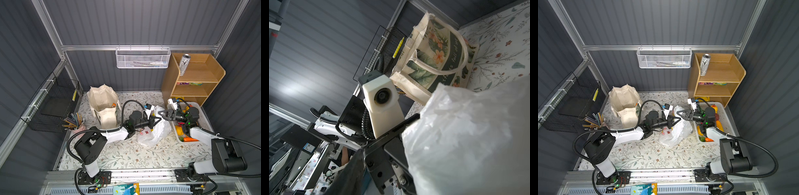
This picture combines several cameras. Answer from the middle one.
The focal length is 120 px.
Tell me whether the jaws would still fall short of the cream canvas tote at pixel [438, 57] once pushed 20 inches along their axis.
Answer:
No
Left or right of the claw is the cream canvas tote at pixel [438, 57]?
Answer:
Right
